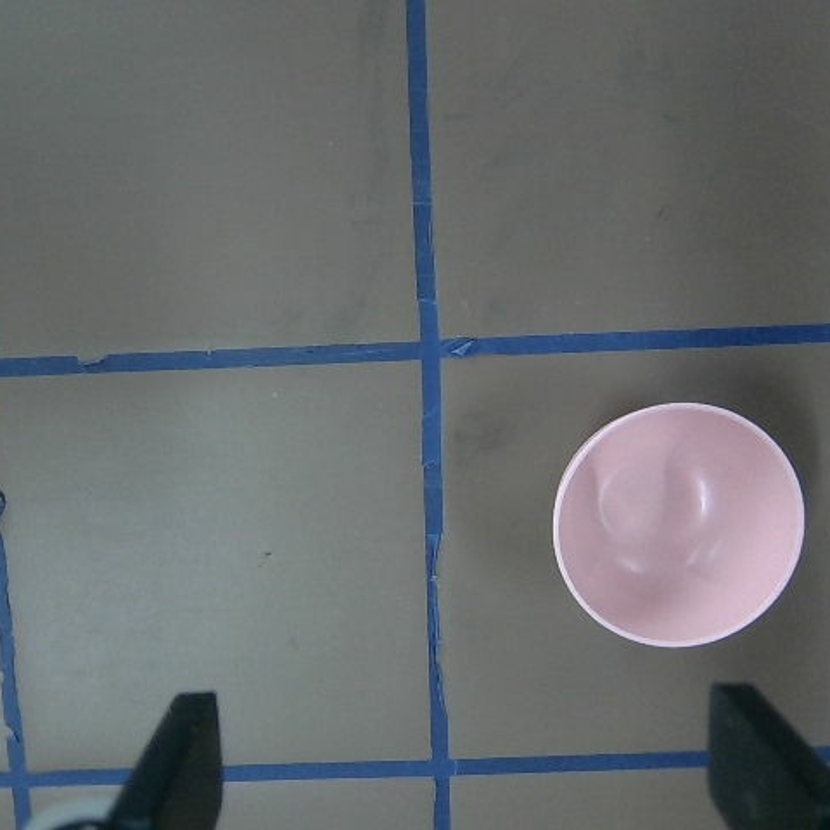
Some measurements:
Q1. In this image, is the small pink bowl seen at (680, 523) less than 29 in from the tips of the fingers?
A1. yes

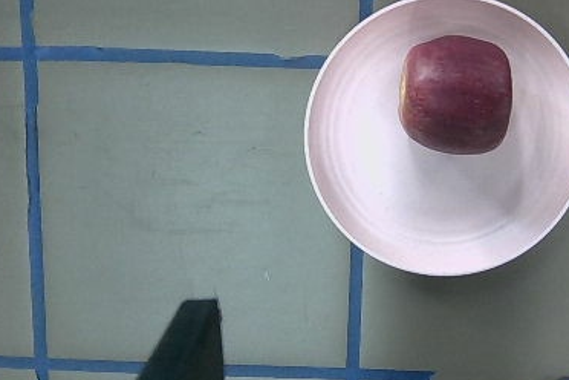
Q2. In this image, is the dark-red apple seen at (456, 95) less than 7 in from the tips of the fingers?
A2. no

